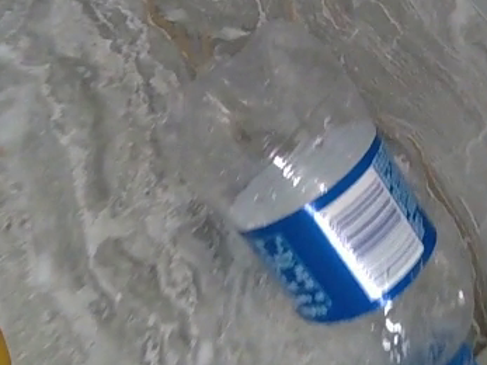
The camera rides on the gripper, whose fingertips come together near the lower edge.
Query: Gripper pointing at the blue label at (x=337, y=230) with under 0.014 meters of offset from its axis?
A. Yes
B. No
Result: B
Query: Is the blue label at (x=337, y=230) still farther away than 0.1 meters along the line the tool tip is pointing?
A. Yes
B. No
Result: B
